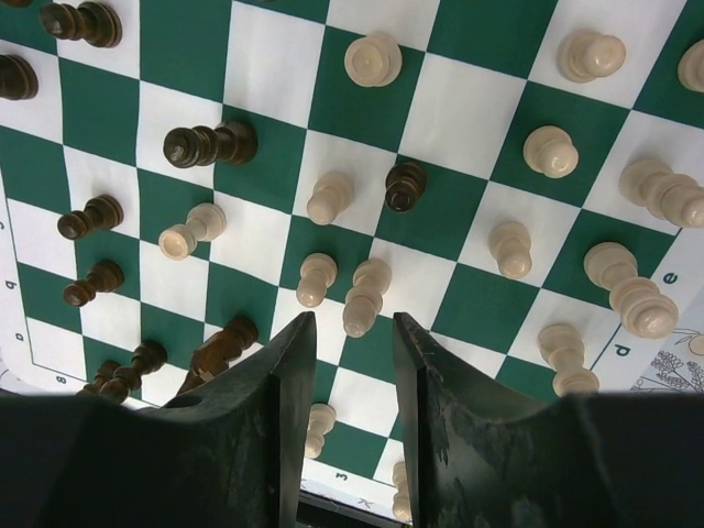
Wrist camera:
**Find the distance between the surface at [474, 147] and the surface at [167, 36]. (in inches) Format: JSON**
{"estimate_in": 5.0}

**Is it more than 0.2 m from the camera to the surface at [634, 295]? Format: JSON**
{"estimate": false}

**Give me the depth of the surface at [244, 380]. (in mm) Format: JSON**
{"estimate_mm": 88}

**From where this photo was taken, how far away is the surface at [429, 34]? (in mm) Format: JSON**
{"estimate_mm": 150}

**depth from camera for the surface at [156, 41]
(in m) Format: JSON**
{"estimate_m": 0.168}

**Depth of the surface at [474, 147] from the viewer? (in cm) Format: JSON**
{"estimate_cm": 16.3}

